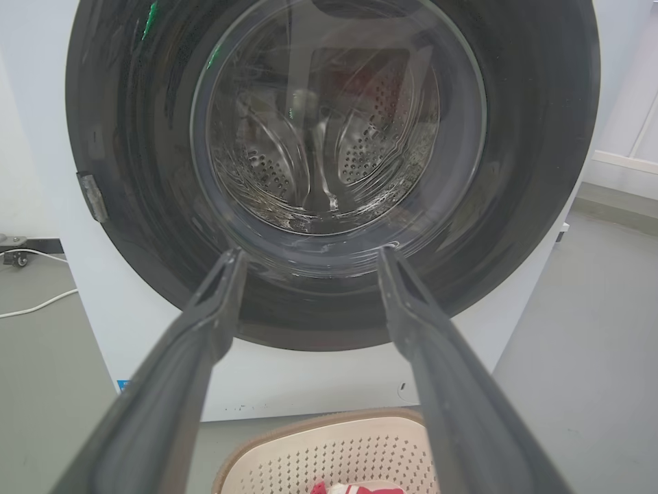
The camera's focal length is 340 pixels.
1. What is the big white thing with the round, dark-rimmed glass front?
A washing machine
2. Tell me if the washing machine door seen at (x=334, y=172) is nearer to the camera than 30 cm. Format: JSON
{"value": false}
3. What's the camera depth reading for the spot at pixel (x=595, y=315) (centimeters)? Roughly is fine. Format: JSON
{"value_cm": 91}
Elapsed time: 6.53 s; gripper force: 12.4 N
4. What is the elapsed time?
6.53 s
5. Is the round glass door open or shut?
The round glass door is shut.
6. Now determine: the spot at pixel (x=587, y=323) or the spot at pixel (x=308, y=153), which is farther from the camera? Format: JSON
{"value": "spot at pixel (x=587, y=323)"}
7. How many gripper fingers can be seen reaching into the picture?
There are two gripper fingers.
8. What is the distance between the camera and the spot at pixel (x=18, y=405) (centimeters)? Roughly is fine. Format: JSON
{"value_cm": 58}
